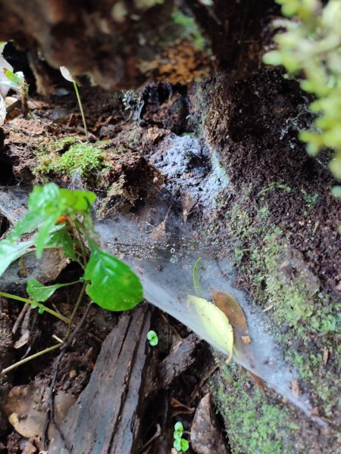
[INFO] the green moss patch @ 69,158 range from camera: 41.5 cm
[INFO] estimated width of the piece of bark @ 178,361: 1.7 cm
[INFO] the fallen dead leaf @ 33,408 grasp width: 4.1 cm
